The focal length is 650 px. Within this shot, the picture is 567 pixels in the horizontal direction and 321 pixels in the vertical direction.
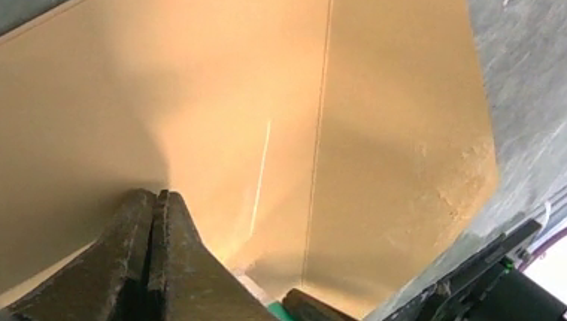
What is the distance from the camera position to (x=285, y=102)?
0.17 m

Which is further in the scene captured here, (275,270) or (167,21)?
(275,270)

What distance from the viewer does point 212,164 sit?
0.531 feet

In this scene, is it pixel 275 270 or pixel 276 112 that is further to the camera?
pixel 275 270

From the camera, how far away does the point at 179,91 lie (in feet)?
0.44

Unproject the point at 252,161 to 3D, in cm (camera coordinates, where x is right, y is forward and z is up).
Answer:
(-0.9, 17.7, 0.0)

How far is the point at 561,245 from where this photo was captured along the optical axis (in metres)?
0.83

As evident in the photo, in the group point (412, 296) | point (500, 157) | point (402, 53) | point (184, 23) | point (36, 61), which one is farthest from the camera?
point (412, 296)

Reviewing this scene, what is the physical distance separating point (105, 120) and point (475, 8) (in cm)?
15.6

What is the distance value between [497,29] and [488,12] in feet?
0.06

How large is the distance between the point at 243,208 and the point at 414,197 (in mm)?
57

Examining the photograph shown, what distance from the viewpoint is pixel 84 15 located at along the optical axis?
0.10m

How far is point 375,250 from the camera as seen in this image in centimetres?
23.3

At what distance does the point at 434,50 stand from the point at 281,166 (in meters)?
0.05

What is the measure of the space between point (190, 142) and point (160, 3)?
4.1cm

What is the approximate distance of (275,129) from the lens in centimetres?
17.5

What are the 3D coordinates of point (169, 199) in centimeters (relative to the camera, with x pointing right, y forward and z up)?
(-2.4, 13.2, -0.8)

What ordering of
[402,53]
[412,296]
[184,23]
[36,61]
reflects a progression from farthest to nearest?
[412,296] > [402,53] > [184,23] > [36,61]

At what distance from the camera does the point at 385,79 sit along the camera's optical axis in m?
0.18

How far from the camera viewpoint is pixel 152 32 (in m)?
0.12

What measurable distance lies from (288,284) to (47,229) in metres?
0.14

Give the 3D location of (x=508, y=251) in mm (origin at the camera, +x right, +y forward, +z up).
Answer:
(184, 575, -75)

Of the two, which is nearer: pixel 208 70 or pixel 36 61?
pixel 36 61
